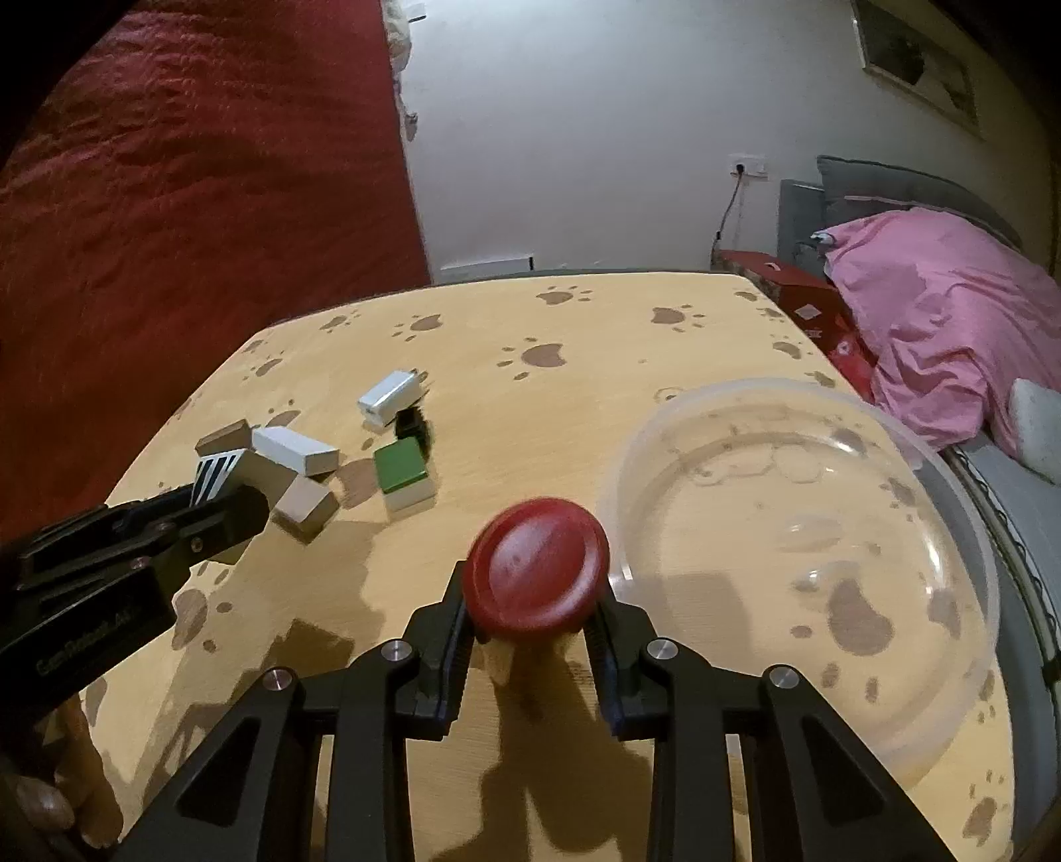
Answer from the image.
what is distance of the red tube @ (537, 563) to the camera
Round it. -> Depth: 10 cm.
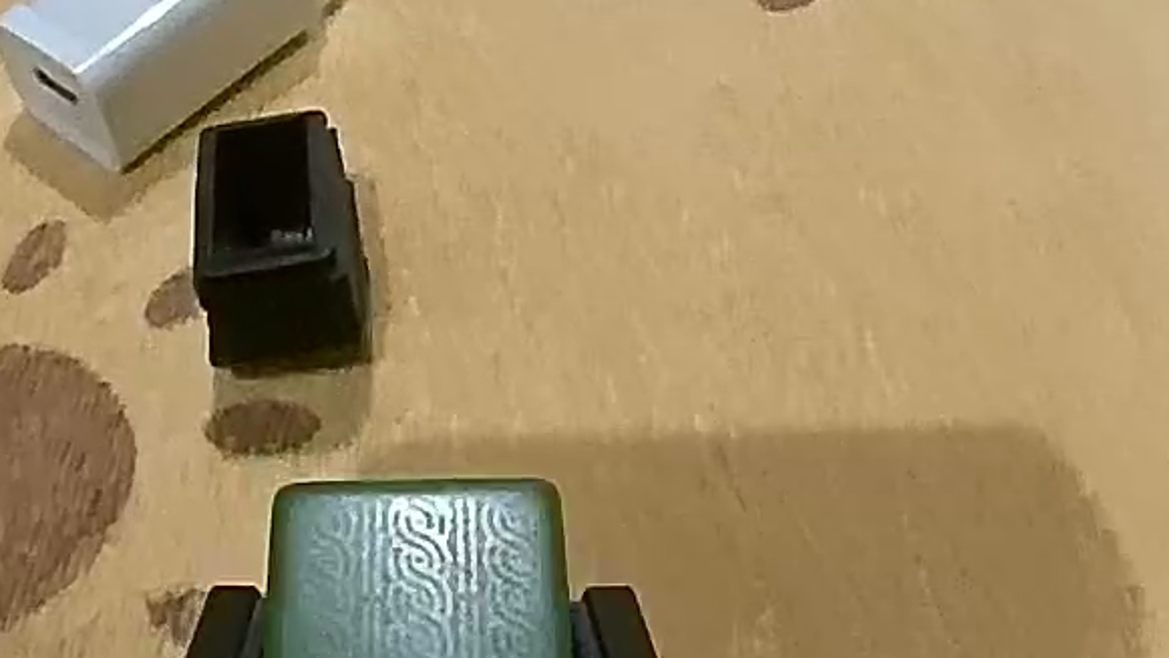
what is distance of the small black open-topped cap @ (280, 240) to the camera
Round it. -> Depth: 14 cm.
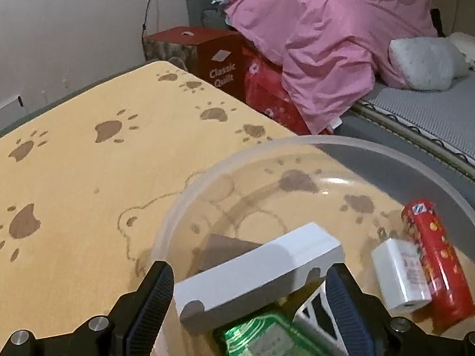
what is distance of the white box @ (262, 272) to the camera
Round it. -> Depth: 14 cm.
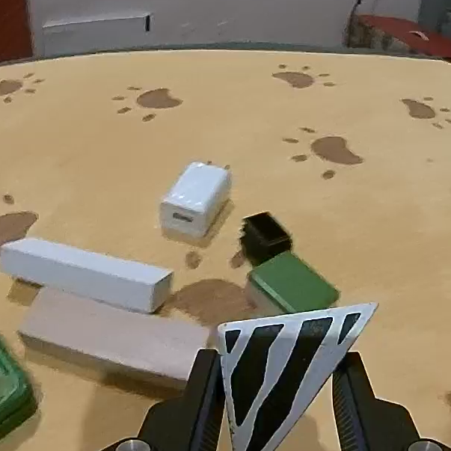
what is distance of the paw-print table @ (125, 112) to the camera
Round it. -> Depth: 37 cm.
